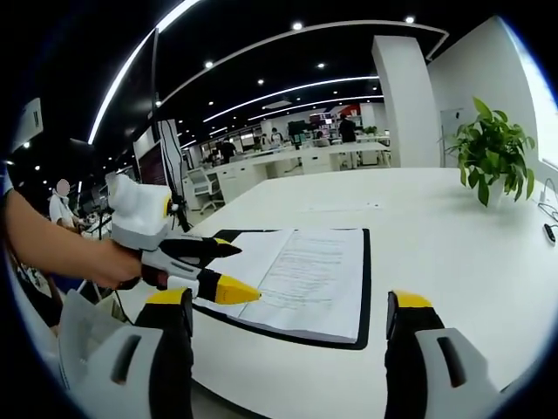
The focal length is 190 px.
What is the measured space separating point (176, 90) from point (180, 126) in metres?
2.23

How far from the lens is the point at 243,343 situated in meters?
0.22

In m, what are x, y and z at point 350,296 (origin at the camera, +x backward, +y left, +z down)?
(-0.254, -0.101, 0.128)

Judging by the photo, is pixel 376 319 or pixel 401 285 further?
pixel 401 285

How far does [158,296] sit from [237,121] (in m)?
6.53

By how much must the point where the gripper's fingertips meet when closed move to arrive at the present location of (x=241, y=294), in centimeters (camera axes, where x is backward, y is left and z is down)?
(-5.2, 5.0, 2.3)

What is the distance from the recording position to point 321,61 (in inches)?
124.11

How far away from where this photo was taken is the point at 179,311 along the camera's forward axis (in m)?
0.10

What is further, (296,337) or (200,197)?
(200,197)

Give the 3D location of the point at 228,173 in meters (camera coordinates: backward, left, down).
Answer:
(-2.856, 0.932, -0.665)

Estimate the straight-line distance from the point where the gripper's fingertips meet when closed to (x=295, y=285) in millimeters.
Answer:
195

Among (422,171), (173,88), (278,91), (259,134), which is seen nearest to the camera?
(422,171)

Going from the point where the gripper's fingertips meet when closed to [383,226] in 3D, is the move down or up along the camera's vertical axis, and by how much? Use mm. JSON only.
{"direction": "up", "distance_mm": 29}

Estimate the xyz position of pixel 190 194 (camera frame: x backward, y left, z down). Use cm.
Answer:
(-332.2, 191.0, -39.6)

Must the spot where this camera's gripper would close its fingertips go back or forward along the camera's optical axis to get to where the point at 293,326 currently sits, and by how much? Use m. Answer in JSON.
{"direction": "forward", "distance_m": 0.100}

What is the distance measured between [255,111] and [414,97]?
16.931 ft

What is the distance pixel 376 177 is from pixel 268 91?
501.0 centimetres

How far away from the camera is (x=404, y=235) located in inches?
14.80

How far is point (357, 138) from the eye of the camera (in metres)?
4.38

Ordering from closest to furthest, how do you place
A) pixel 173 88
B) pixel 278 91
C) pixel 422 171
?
pixel 422 171 → pixel 173 88 → pixel 278 91

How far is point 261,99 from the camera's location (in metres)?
4.67

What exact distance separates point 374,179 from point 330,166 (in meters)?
1.62

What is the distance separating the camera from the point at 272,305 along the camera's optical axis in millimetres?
274

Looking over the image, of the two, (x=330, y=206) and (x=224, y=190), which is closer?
(x=330, y=206)

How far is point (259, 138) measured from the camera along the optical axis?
5704 millimetres

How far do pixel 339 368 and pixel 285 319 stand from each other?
11.0 centimetres

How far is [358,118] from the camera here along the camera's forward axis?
18.324ft
